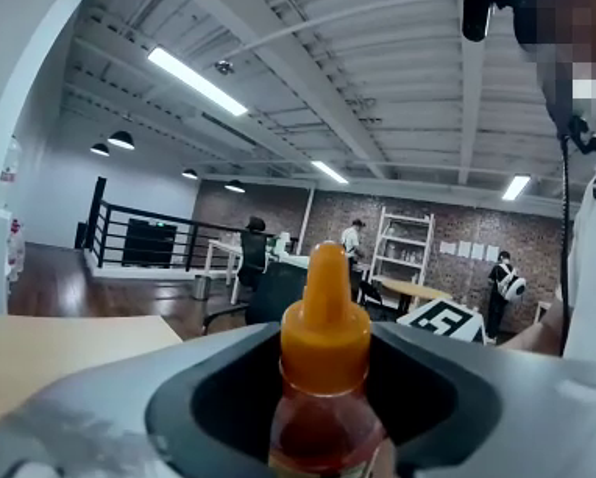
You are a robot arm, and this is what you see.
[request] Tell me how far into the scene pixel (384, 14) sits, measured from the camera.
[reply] Roughly 123.5 cm from the viewpoint.
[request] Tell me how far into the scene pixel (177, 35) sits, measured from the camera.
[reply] Roughly 185.3 cm from the viewpoint.
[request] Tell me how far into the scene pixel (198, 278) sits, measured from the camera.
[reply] Roughly 308.8 cm from the viewpoint.
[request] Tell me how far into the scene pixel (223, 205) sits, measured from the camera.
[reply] Roughly 572.6 cm from the viewpoint.
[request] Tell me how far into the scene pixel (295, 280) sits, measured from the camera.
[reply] Roughly 152.6 cm from the viewpoint.
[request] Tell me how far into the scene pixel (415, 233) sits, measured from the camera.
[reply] Roughly 425.4 cm from the viewpoint.
